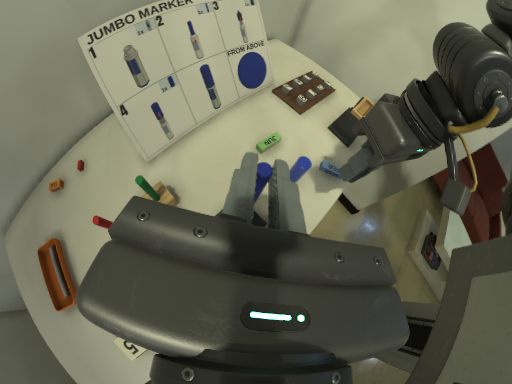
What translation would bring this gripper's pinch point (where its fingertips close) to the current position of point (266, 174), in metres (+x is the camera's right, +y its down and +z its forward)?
(0.002, 0.007, -0.011)

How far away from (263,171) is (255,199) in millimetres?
55

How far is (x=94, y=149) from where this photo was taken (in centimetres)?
35.6

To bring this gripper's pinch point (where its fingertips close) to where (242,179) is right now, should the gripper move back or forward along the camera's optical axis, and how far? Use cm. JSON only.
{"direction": "back", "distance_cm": 4.1}

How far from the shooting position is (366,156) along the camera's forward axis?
0.643ft

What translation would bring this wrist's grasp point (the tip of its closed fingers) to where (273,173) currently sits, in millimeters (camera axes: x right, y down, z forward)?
(7, 6, -11)

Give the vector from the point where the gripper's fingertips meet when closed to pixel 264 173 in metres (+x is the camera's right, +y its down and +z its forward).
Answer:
(0.000, 0.006, -0.011)

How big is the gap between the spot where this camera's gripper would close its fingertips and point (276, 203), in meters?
0.053

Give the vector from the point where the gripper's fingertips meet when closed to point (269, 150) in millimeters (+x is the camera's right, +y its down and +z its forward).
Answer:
(25, -75, 282)

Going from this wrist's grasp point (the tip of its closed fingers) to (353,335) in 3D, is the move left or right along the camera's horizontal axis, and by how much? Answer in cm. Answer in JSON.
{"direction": "right", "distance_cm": 2.2}

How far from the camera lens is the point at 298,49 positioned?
2.480 feet

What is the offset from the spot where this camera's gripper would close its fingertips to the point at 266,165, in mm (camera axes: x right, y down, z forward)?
(2, 0, -9)

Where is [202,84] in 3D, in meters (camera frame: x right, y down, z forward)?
(-0.118, -0.237, 0.370)

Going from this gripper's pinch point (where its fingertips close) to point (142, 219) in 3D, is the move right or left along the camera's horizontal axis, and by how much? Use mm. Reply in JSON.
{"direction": "left", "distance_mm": 44}

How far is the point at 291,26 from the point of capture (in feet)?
2.095

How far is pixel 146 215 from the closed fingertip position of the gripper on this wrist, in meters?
0.107

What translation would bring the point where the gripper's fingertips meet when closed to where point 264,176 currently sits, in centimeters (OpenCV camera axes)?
(0.0, 0.9, -1.2)

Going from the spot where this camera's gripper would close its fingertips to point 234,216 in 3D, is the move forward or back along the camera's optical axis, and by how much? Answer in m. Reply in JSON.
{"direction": "back", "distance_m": 0.070}

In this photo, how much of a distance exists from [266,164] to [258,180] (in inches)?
0.53
